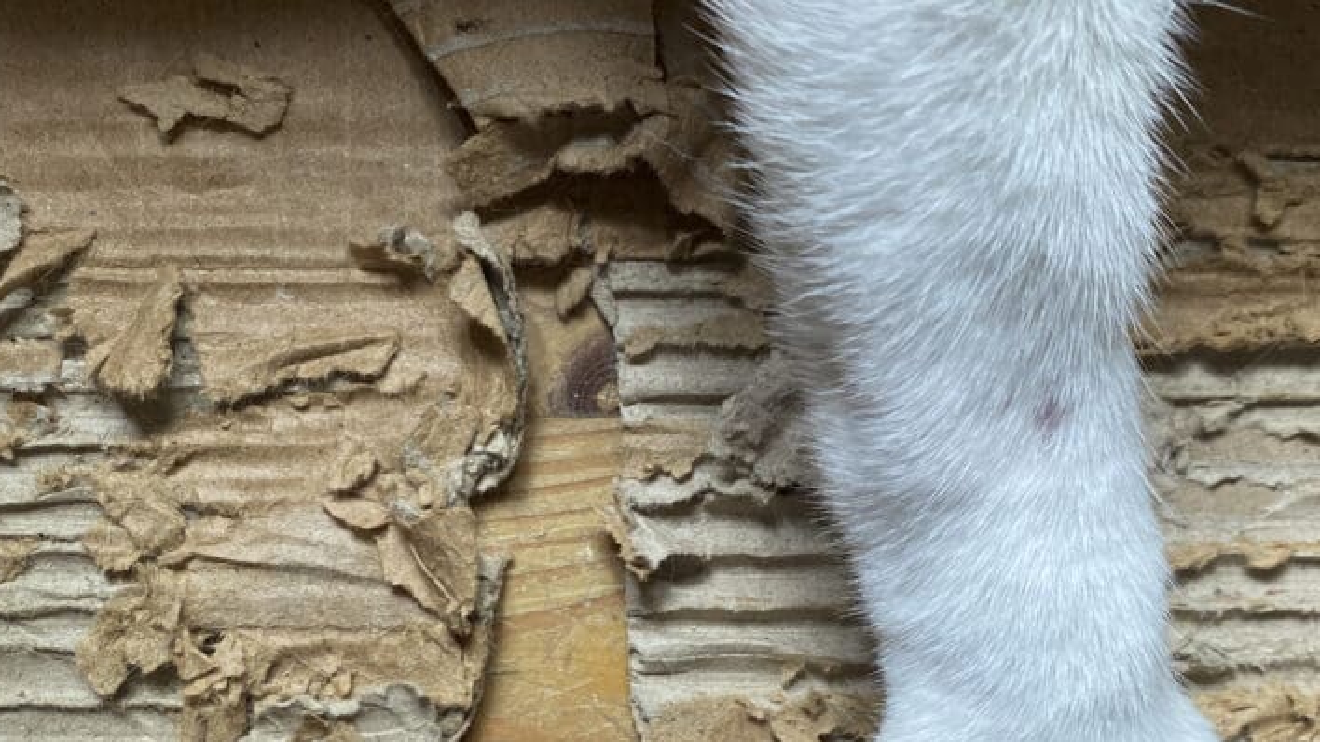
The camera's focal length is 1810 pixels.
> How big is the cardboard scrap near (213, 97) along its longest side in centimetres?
1.8
